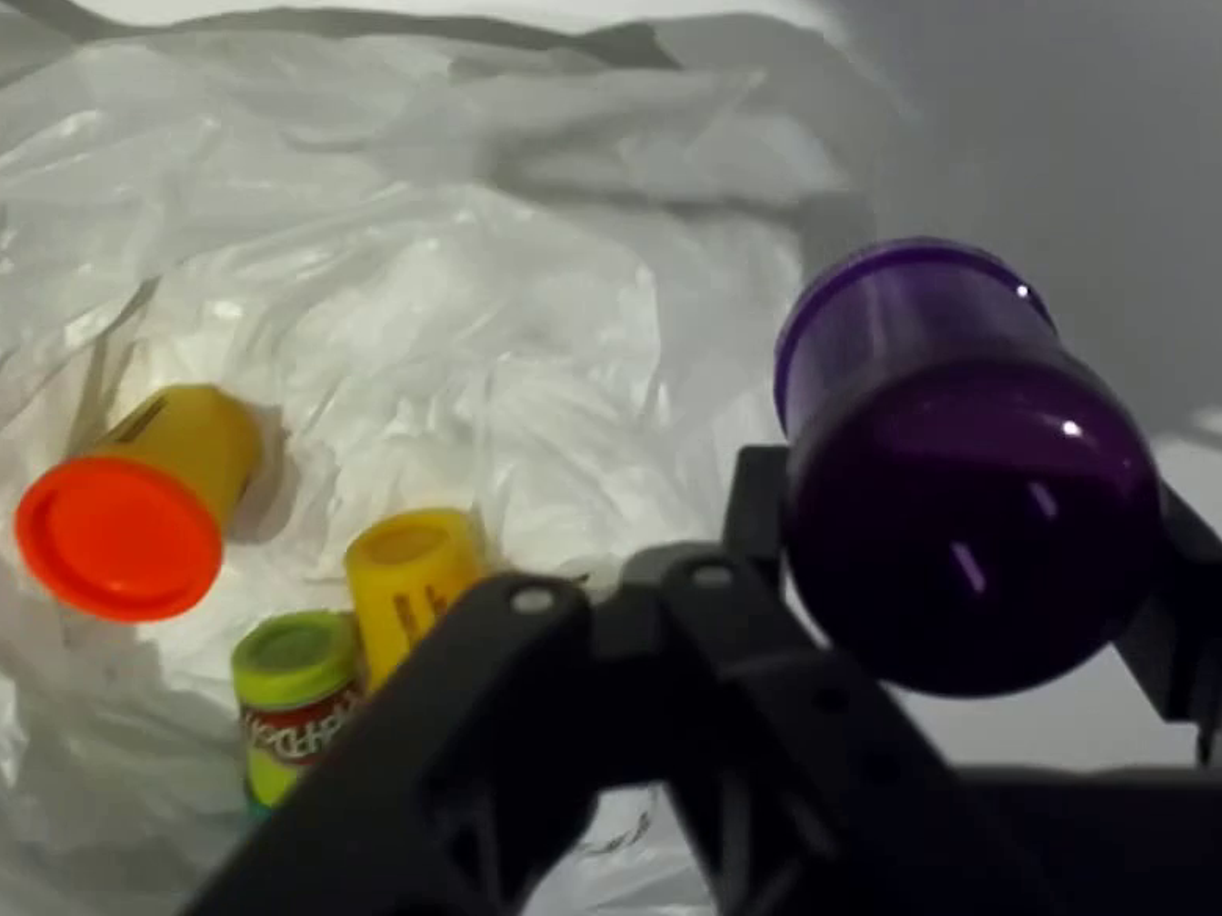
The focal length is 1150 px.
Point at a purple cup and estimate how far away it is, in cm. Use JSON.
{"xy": [974, 510], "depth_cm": 13.0}
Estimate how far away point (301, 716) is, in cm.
35.0
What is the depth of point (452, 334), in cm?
32.2
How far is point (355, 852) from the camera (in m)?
0.085
